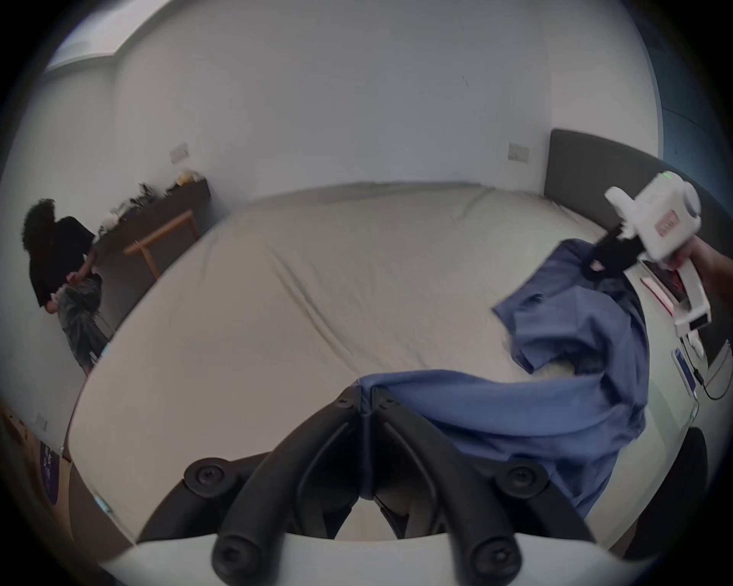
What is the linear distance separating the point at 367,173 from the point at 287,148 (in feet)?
1.59

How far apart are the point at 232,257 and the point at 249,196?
0.84 metres

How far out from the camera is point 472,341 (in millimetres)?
294

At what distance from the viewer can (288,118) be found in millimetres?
876

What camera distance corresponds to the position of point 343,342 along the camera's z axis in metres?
0.31

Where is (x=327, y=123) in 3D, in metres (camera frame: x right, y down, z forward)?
(-0.211, -0.912, 0.916)

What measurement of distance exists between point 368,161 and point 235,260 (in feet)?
3.00

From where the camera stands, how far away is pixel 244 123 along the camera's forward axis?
2.784 feet

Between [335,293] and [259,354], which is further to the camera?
[335,293]

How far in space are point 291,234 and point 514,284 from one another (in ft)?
2.05

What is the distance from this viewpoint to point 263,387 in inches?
10.16

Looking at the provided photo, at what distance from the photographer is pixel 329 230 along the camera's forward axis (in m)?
0.63

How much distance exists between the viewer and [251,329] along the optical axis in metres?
0.34

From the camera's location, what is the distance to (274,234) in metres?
0.66

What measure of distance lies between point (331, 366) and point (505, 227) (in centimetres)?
69.0

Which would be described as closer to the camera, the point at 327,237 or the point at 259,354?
the point at 259,354

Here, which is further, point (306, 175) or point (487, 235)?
point (306, 175)

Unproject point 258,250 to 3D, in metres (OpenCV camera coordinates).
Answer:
(-0.318, -0.129, 0.577)

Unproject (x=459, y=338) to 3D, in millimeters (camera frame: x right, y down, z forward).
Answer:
(139, 67, 301)

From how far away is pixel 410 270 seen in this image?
0.44 meters

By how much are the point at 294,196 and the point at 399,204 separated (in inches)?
23.88

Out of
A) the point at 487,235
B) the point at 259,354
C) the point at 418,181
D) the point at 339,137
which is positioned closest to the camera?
the point at 259,354

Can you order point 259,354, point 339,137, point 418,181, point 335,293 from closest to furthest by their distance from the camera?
1. point 259,354
2. point 335,293
3. point 339,137
4. point 418,181
